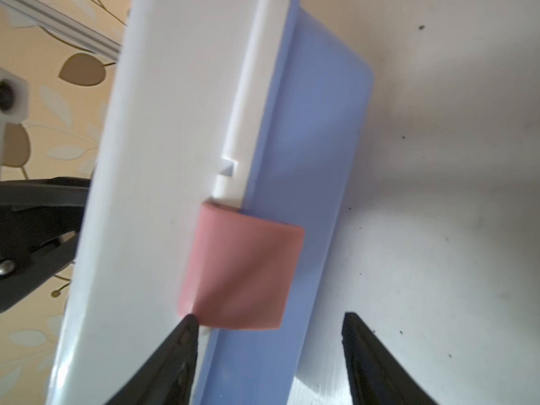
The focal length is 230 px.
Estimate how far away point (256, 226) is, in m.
0.096
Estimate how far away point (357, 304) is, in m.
0.163
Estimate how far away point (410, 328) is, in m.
0.139
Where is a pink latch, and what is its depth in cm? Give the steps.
Position in the image: (239, 270)
Endpoints: (223, 329), (254, 217)
Span in pixels = sqrt((254 - 223)**2 + (329 - 217)**2) = 116 px
Real span ~ 4.8 cm
Depth = focal length * real span / span in pixels = 230 * 4.8 / 116 = 9.5 cm
